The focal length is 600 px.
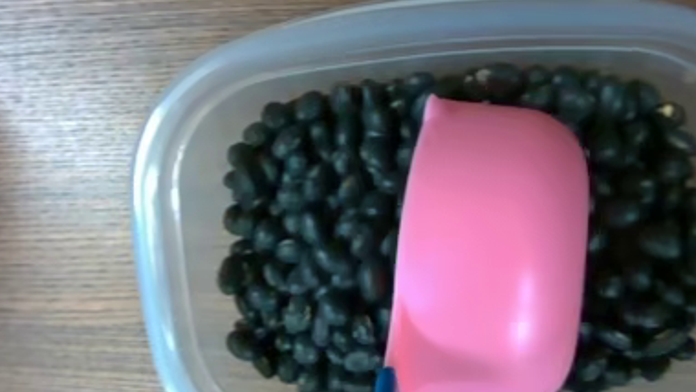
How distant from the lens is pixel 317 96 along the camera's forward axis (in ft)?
0.540

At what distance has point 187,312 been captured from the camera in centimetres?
16.1

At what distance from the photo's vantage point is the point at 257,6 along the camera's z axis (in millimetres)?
219

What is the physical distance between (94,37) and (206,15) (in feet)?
0.147

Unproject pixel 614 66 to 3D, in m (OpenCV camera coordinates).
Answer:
(0.068, -0.033, 0.150)

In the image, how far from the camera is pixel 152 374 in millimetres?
245

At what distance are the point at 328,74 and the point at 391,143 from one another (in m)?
0.024

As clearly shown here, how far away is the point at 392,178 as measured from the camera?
0.520 ft

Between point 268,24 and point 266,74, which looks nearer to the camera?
point 266,74

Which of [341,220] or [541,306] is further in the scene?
[341,220]

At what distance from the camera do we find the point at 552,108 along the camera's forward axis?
0.510 feet

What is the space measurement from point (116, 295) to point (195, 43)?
4.12 inches

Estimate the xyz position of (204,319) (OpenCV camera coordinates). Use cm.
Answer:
(-3.9, 3.4, 16.5)

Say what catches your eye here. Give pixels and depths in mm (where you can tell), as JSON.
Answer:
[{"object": "clear tub", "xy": [178, 151]}, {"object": "pink scoop", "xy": [489, 251]}, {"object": "black beans", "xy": [306, 242], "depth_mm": 169}]

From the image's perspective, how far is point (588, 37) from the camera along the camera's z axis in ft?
0.433

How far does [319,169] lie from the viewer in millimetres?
166

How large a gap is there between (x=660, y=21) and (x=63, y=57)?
0.679ft

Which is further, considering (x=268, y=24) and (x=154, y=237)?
(x=268, y=24)
